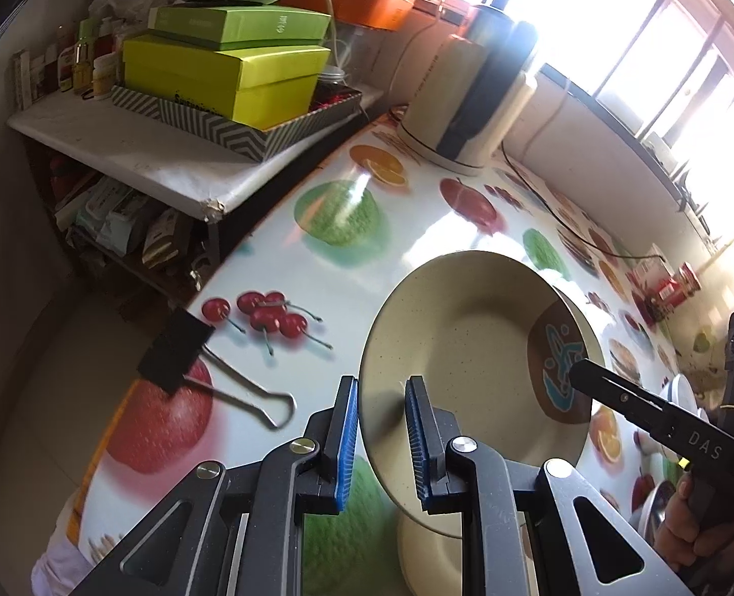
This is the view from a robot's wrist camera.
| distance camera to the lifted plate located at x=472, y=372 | 14.6 centimeters |
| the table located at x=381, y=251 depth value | 25.6 centimeters |
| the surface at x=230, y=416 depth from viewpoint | 15.1 centimeters |
